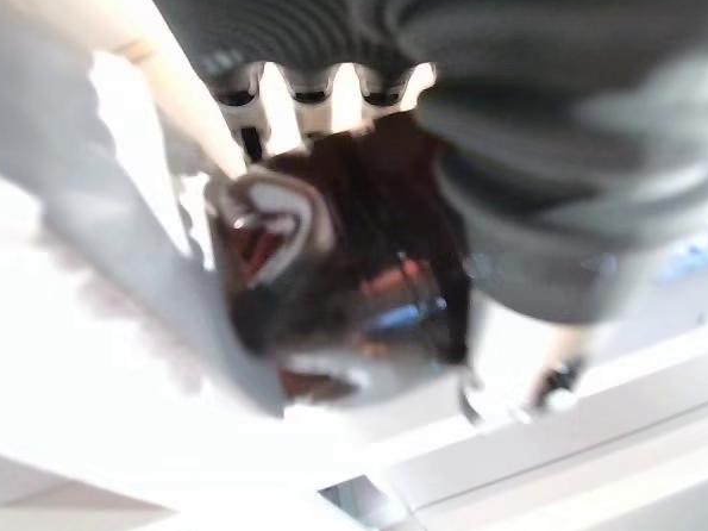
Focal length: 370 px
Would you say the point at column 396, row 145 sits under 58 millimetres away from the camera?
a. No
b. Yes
a
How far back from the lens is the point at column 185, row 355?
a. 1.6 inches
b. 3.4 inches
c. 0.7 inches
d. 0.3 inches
b
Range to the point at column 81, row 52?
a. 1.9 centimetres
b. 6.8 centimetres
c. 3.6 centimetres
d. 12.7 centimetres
d
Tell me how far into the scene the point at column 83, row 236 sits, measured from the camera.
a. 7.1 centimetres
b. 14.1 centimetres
a
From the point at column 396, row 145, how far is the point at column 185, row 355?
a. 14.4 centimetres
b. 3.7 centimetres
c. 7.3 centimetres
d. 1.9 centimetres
c
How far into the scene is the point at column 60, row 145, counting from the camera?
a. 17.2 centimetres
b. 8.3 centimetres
b
